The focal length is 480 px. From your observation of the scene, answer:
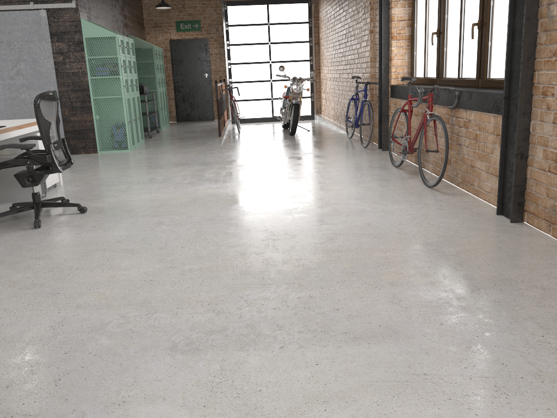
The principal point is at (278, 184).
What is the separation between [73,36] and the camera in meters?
7.42

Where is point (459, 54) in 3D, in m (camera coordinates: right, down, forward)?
(1.88, -1.35, 4.99)

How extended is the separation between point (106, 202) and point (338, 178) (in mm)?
2382

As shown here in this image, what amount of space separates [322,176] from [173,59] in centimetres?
831

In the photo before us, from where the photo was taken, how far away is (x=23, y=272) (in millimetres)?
3004

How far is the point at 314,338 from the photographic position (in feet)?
6.94

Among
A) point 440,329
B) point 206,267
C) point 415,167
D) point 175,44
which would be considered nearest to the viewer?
point 440,329

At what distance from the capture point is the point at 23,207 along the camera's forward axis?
4146 millimetres

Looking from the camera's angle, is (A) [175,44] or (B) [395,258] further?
(A) [175,44]

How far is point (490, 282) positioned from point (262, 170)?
3.63 meters

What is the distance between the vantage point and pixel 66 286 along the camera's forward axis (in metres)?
2.78

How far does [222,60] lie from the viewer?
41.0ft

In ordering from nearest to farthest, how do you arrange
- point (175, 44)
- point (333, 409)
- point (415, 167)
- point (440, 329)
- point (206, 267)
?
point (333, 409), point (440, 329), point (206, 267), point (415, 167), point (175, 44)

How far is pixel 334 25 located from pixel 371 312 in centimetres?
892

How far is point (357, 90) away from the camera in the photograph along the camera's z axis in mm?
6951

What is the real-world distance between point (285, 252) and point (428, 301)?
1034 mm

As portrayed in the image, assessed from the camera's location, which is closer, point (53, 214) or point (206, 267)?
point (206, 267)

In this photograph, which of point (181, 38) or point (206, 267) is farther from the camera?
point (181, 38)

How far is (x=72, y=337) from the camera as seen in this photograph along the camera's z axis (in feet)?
7.27

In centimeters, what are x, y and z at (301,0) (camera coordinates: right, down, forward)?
(59, -470, 1232)

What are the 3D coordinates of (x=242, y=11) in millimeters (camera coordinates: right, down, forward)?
(-908, -4419, 12284)

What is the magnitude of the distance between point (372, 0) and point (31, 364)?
21.9 feet

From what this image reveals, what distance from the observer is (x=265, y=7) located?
1230 centimetres
